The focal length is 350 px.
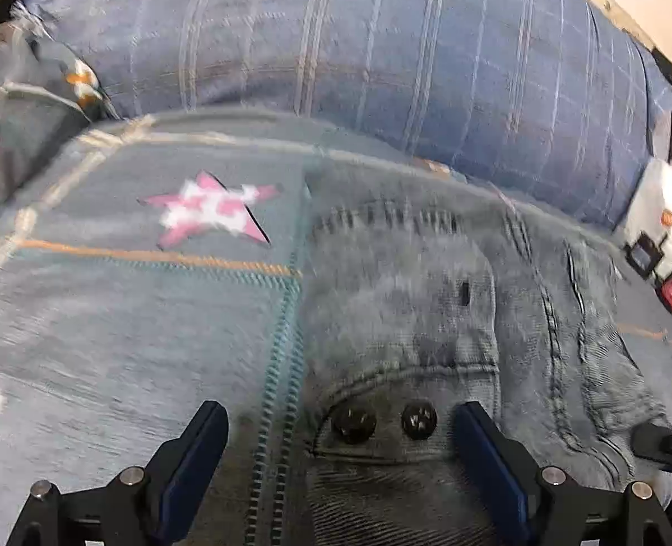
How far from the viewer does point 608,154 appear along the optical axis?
476 millimetres

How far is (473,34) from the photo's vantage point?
1.259 ft

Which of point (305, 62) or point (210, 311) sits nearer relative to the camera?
point (210, 311)

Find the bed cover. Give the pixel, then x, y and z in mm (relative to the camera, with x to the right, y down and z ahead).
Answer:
(115, 322), at (-115, 23, 152)

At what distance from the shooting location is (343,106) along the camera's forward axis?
0.423 m

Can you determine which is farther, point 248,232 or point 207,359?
point 248,232

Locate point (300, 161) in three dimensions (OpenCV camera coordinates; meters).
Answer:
(-0.033, -0.106, 0.313)

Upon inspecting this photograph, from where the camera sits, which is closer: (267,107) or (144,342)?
(144,342)

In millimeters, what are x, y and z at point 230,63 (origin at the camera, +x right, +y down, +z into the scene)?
(-134, -273, 368)

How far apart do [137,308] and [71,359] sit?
46 mm

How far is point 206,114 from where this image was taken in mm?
369

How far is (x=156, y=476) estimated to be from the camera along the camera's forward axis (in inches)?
2.57

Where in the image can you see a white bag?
(670, 210)

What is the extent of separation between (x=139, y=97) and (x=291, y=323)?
0.415m

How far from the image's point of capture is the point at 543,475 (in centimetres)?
6.4

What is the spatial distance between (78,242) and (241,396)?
16.1cm

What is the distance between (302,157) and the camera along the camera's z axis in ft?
1.060

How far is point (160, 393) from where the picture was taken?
5.23 inches

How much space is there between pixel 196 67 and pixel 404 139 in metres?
0.301
